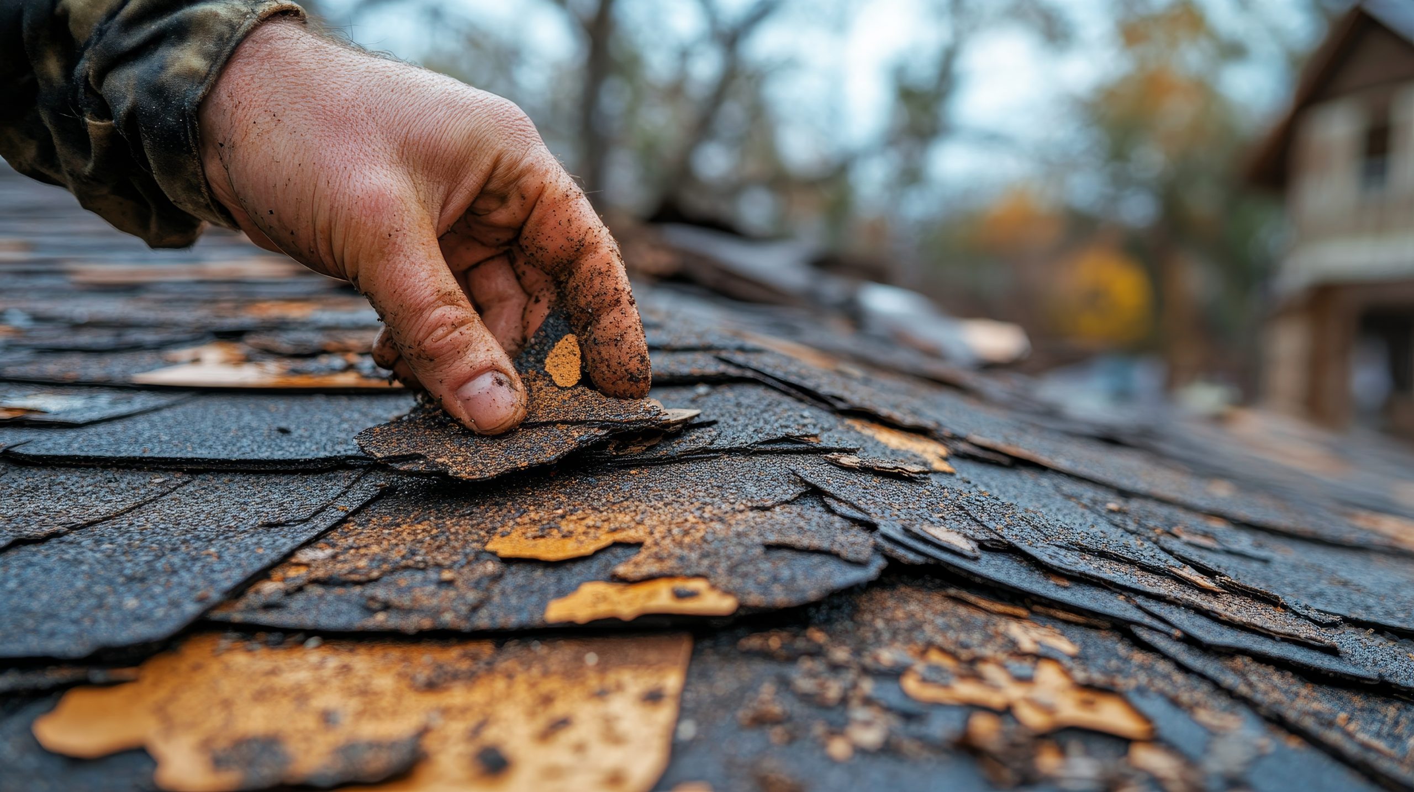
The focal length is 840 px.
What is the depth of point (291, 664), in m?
0.261
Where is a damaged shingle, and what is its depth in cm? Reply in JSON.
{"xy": [562, 548], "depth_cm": 30.7}
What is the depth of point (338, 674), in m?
0.258
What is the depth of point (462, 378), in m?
0.372
